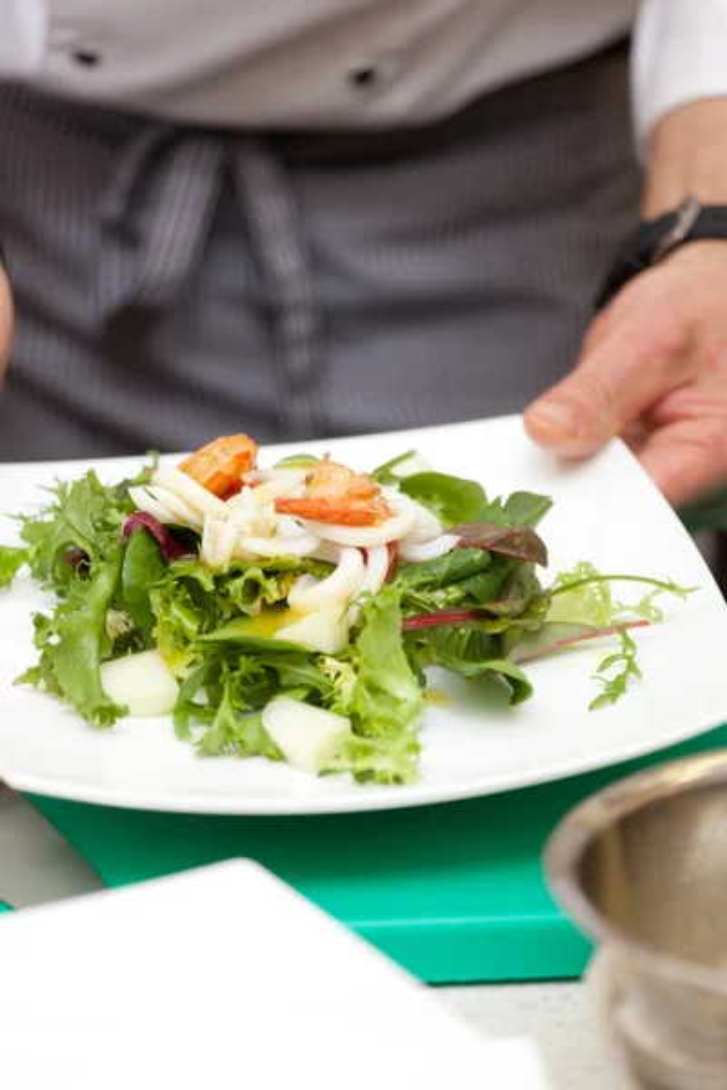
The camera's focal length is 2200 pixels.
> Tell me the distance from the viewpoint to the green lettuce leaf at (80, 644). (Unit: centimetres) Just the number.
86.4
